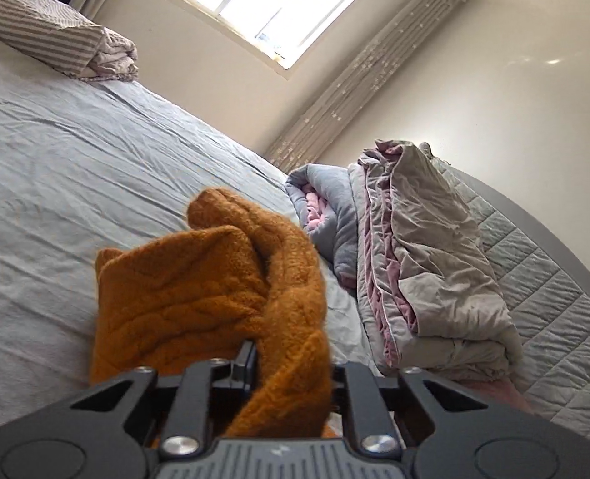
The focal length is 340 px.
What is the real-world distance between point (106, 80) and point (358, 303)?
1.104 m

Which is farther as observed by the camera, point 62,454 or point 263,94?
point 263,94

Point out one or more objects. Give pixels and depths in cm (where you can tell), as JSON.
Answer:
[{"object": "padded headboard", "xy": [557, 288], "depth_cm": 95.6}, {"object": "sweater", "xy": [193, 306]}]

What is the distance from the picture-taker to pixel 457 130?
1.741 m

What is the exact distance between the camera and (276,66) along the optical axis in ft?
7.371

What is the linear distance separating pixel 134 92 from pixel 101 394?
1280 millimetres

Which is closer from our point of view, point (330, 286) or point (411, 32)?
point (330, 286)

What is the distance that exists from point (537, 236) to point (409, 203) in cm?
66.9

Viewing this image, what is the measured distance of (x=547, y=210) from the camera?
1147mm

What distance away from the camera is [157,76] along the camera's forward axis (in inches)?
79.92

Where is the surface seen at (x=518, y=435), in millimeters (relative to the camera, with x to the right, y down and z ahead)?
(50, 41, 52)

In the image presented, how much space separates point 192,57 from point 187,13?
13.38 inches

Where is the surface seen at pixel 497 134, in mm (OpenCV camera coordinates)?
(1071, -575, 1508)

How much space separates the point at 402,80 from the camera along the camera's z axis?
2.342 meters

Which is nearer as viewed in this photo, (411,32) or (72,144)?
(72,144)

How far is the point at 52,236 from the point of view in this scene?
0.350m

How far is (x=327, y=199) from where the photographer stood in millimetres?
1183

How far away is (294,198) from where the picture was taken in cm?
131.0
